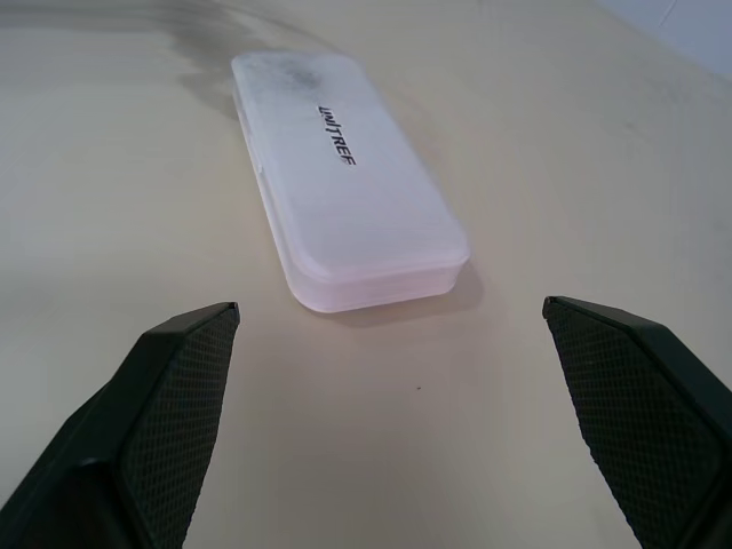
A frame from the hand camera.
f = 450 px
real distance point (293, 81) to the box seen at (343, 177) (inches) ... 3.0
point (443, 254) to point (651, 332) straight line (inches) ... 3.9
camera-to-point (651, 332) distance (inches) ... 2.9
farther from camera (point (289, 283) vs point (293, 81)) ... point (293, 81)
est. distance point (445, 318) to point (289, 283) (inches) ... 2.5
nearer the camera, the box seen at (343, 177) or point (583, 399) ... point (583, 399)
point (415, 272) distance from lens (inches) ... 6.6
